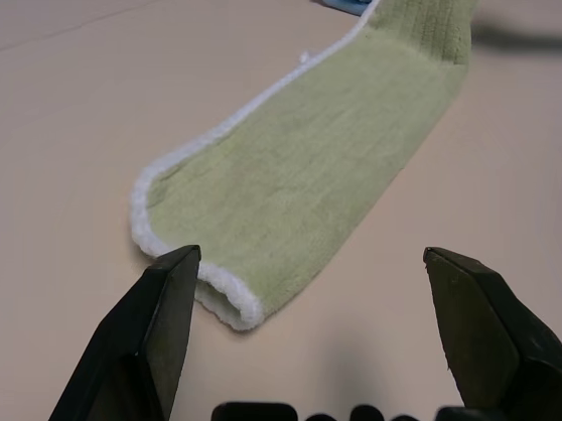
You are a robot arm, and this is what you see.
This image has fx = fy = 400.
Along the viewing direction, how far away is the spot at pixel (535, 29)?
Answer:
It's 47.4 cm away.
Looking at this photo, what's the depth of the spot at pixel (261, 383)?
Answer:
Estimated at 16.2 cm.
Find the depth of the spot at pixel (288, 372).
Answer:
16.6 cm from the camera.
